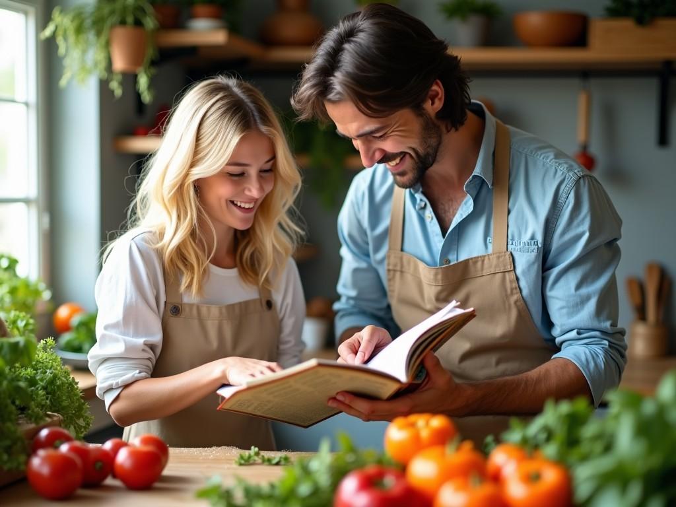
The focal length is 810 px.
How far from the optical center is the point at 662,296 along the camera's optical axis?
137 inches

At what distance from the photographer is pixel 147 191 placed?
1.93 metres

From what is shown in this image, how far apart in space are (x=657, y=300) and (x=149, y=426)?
244cm

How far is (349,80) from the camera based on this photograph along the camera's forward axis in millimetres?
1732

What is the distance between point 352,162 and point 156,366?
1.75 m

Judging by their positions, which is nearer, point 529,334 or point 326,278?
point 529,334

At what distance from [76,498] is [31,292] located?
5.19ft

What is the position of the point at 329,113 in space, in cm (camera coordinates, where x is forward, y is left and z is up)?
(183, 2, 31)

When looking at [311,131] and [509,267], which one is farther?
[311,131]

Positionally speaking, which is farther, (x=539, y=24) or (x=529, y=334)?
(x=539, y=24)

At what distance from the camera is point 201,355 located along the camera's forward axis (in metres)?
1.84

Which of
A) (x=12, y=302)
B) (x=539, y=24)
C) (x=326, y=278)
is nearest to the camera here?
(x=12, y=302)

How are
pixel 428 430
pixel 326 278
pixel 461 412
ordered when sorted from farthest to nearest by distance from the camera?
1. pixel 326 278
2. pixel 461 412
3. pixel 428 430

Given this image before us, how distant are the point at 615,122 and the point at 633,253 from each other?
57cm

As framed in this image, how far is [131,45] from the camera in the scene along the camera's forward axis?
2748 mm

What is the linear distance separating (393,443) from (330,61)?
99 cm

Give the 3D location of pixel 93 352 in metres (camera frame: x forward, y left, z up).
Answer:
(1.71, 0.51, -0.21)

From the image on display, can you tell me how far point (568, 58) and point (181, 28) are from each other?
1.59 m

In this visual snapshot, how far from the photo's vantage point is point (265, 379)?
1296 millimetres

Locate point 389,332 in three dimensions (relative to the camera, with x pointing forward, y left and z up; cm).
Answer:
(218, -14, -21)

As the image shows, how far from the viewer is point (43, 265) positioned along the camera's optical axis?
2.91 meters

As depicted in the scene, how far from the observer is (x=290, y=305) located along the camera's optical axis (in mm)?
2012

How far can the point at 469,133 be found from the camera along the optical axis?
6.48ft
